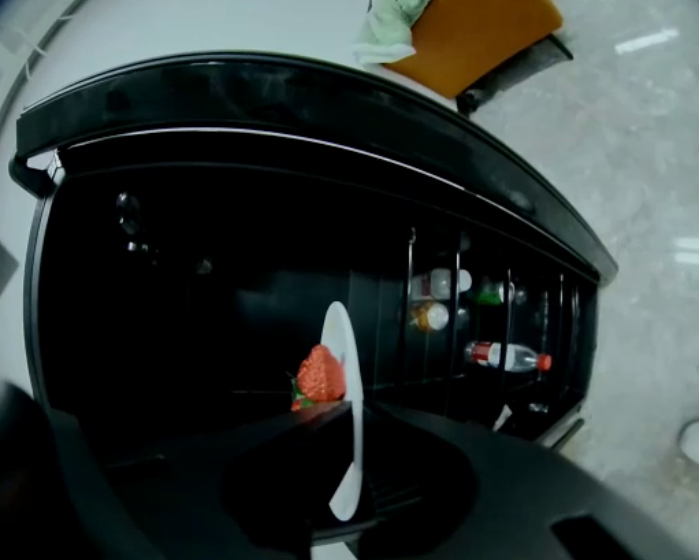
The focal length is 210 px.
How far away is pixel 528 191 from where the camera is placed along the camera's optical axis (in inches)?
6.08

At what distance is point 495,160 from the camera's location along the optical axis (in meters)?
0.133

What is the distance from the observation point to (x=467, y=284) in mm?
359

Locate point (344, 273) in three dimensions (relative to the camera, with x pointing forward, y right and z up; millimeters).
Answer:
(438, -12, 15)

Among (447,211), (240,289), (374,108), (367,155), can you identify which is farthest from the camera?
(240,289)

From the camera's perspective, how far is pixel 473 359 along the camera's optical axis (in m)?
0.500

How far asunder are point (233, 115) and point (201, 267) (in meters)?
0.278

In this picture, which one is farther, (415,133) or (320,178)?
(320,178)

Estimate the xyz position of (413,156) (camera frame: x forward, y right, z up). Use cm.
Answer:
(13.5, 4.6, 9.0)

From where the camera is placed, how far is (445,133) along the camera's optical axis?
120mm

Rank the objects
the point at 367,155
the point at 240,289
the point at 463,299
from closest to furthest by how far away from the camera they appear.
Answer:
the point at 367,155 → the point at 240,289 → the point at 463,299

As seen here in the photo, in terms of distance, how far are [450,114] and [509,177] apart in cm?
8.1

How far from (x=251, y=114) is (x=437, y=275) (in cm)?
38.6

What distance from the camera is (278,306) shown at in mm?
407

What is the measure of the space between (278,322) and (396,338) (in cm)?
27.0

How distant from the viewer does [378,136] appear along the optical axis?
4.84 inches

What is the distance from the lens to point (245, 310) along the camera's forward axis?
1.282 ft

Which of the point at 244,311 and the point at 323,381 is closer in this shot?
the point at 323,381

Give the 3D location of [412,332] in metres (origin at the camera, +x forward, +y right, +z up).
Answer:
(0.496, 0.158, -0.130)

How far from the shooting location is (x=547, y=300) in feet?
1.680

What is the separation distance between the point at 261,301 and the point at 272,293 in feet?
0.090

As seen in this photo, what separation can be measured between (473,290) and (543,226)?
324 millimetres

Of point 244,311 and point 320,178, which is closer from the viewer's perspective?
point 320,178
